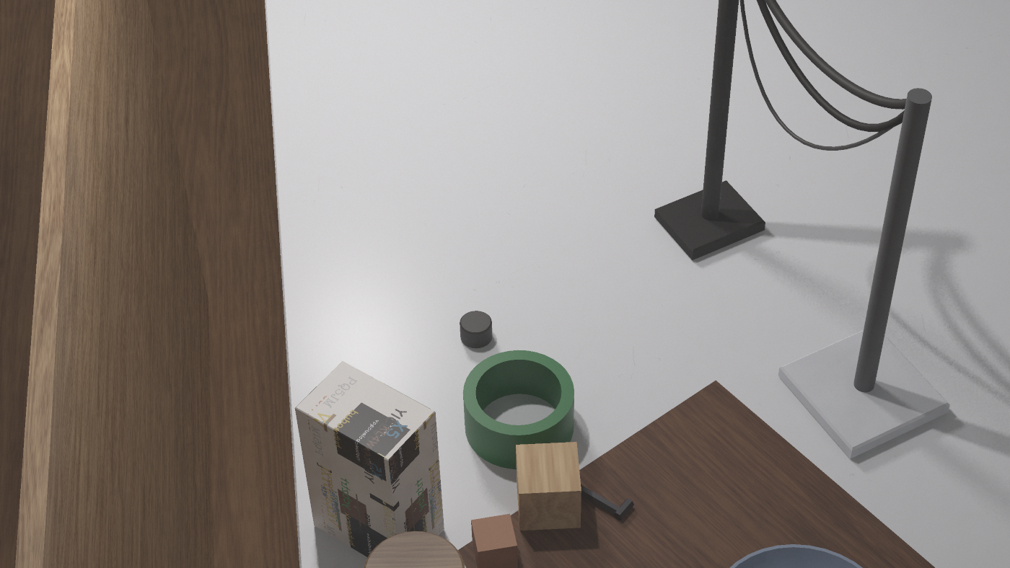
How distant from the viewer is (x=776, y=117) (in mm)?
1590

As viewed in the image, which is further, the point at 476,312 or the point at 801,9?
the point at 801,9

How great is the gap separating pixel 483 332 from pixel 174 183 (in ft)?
3.244

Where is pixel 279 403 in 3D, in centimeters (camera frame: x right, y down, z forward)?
(-34.0, 18.0, 270.7)

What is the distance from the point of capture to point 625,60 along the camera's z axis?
1974 mm

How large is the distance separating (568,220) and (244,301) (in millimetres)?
1159

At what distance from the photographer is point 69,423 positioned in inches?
58.17

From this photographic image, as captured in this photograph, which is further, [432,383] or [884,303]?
[432,383]

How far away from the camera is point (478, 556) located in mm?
1491

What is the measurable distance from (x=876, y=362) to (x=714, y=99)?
287mm

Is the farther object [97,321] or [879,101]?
[97,321]

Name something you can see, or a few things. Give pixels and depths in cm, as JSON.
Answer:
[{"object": "block", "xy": [548, 486], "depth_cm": 150.8}]

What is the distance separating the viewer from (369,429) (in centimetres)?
141.6

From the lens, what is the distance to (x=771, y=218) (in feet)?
5.904

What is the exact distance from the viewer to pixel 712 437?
63.26 inches

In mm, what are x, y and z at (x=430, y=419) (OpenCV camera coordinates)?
(-59, 108, 1426)

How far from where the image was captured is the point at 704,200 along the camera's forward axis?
1.763 meters

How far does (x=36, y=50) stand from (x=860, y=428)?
7.055ft
